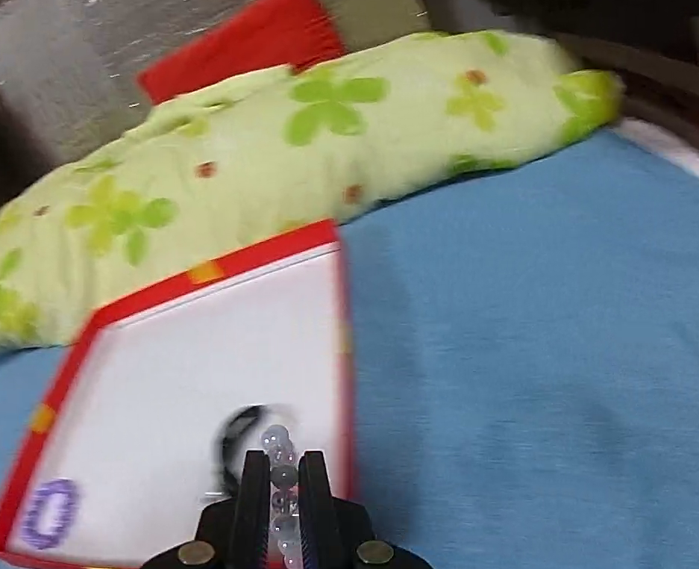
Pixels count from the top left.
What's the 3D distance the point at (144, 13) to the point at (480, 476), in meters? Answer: About 1.028 m apart.
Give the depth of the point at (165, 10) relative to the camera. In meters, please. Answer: I'd say 0.799 m.
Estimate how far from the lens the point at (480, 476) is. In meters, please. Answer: About 0.199 m.
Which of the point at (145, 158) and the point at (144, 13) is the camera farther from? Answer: the point at (144, 13)
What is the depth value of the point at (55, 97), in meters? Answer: Looks like 0.858 m.
